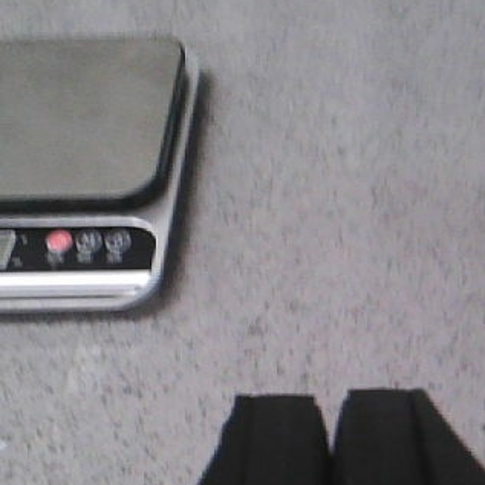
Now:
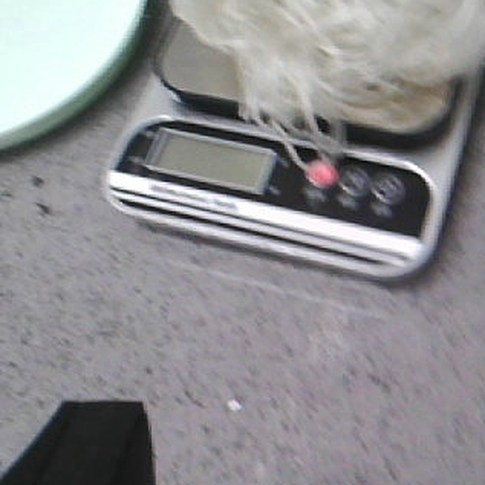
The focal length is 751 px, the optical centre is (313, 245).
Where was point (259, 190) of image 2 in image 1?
[3, 265]
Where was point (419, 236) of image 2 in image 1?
[150, 268]
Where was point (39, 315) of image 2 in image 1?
out of view
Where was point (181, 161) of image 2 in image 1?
out of view
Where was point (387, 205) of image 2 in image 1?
[118, 254]
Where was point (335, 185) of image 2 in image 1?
[72, 247]
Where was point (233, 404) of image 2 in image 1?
[0, 444]
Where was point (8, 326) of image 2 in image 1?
out of view
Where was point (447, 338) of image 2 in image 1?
[186, 345]
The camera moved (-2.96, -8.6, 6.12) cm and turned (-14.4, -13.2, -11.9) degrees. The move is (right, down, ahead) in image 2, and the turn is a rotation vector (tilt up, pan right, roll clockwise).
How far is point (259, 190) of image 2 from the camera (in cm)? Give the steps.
Same point in image 1: (3, 265)
Lens distortion: small
Corrected for the turn = (3, 265) rotated by (14.4, 13.2, 11.9) degrees = (205, 33)
Disparity in y = 33 - 190 = -157 px
Pixels from centre = 33 - 245 = -212 px
Depth = (focal length * move down - pixels from centre * move ahead) / disparity = (751 * (-8.6) - (-212) * 6.12) / (-157) = (-6458.6 - (-1297.44)) / (-157) = -5161.16 / (-157) = 32.9 cm
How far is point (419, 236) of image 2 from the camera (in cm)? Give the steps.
Same point in image 1: (150, 268)
Lens distortion: small
Corrected for the turn = (150, 268) rotated by (14.4, 13.2, 11.9) degrees = (342, 62)
Disparity in y = 62 - 236 = -174 px
Pixels from centre = 62 - 245 = -183 px
Depth = (focal length * move down - pixels from centre * move ahead) / disparity = (751 * (-8.6) - (-183) * 6.12) / (-174) = (-6458.6 - (-1119.96)) / (-174) = -5338.64 / (-174) = 30.7 cm
